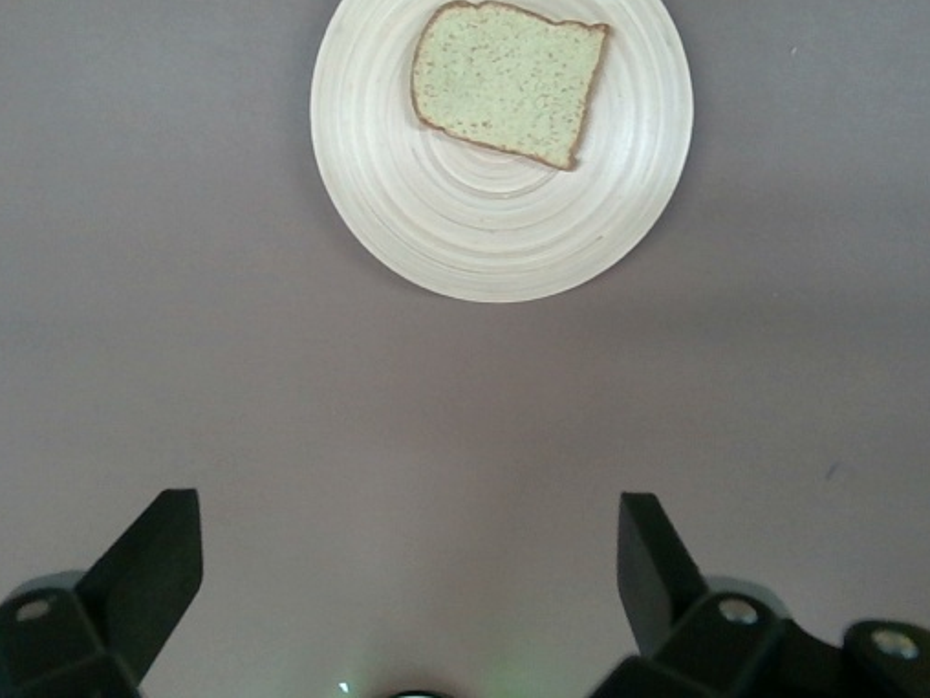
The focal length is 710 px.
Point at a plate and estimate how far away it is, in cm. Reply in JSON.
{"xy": [414, 185], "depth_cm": 60.2}
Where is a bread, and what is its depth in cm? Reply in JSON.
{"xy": [508, 85], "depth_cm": 56.4}
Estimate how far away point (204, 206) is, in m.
0.623
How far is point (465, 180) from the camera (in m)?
0.604
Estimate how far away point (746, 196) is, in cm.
60.6
